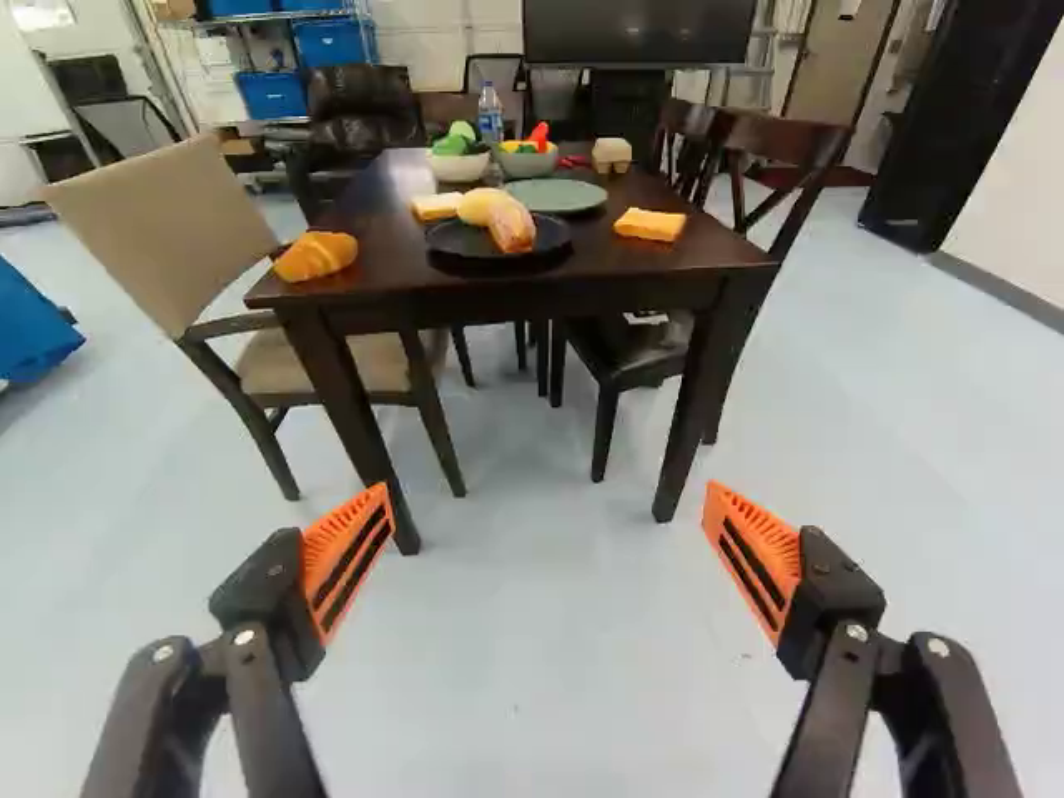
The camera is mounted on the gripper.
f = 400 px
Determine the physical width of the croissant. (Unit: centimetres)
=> Around 6.9 centimeters, I'd say.
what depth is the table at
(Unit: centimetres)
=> 58.8 centimeters from the camera.
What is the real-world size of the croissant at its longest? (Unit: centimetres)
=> About 12.2 centimeters.
